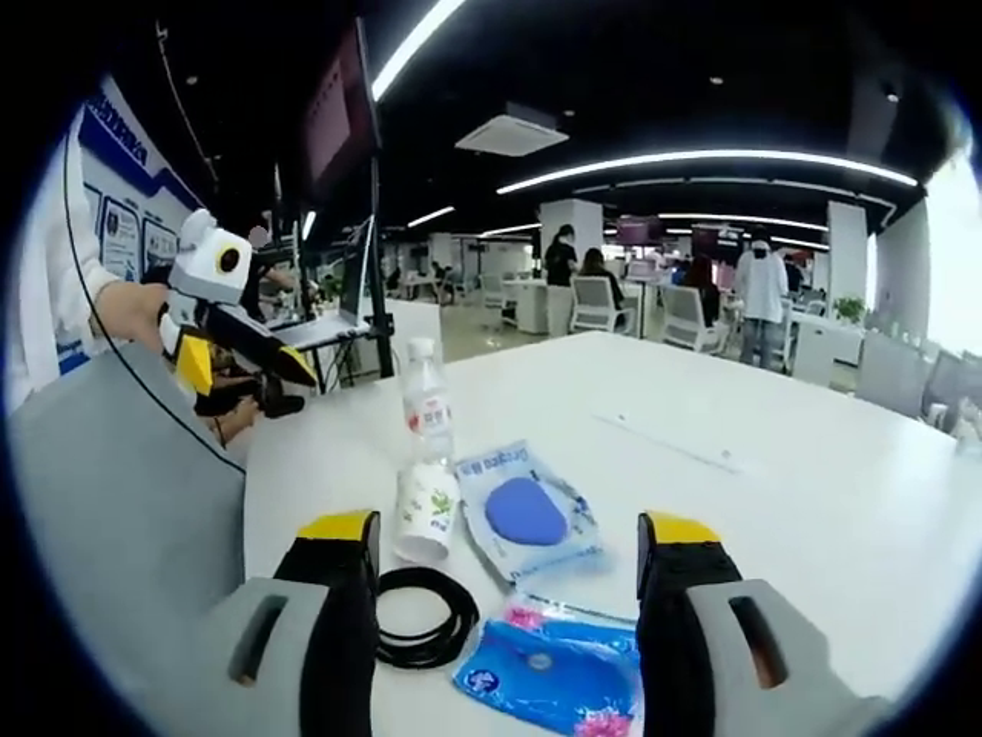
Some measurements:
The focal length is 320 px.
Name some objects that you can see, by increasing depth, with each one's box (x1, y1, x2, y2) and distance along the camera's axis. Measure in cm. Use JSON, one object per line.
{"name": "white paper cup", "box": [394, 464, 460, 565], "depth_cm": 28.2}
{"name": "light blue plastic package", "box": [456, 441, 603, 583], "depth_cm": 29.0}
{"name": "blue oval object", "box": [485, 478, 568, 547], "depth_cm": 32.9}
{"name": "clear plastic bottle", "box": [402, 338, 454, 465], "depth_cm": 38.4}
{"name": "laptop", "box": [275, 215, 376, 350], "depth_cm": 74.6}
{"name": "white office chair", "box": [661, 286, 727, 355], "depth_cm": 243.1}
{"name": "black monitor", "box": [690, 224, 741, 266], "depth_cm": 261.2}
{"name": "white office chair", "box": [569, 276, 637, 335], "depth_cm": 303.1}
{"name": "white office chair", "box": [479, 275, 506, 329], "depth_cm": 534.2}

